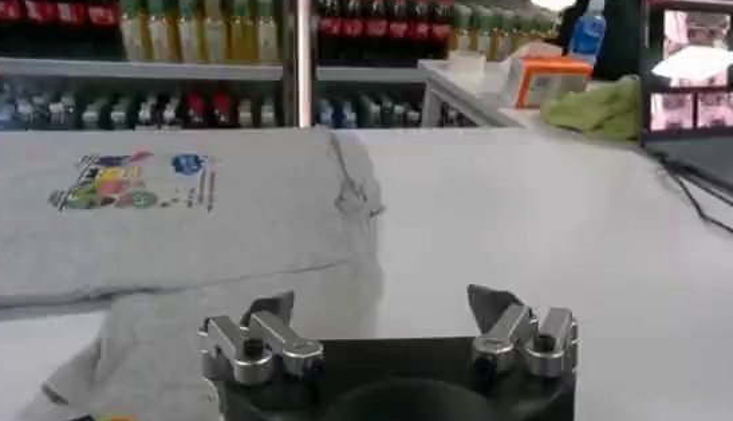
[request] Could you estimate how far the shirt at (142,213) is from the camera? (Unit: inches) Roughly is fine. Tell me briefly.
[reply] Seen from the camera, the shirt at (142,213) lies at a depth of 17 in.
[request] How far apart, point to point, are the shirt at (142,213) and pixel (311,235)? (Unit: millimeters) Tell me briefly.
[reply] distance from the shirt at (142,213) to pixel (311,235) is roughly 164 mm
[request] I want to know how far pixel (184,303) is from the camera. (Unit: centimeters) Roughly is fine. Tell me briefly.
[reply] The z-distance from the camera to pixel (184,303) is 32 cm.
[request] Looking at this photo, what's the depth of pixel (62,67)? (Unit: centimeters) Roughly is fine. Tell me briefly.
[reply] Pixel (62,67) lies at roughly 118 cm from the camera.
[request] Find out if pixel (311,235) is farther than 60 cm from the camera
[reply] Nope.
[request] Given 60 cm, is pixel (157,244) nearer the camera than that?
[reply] Yep.
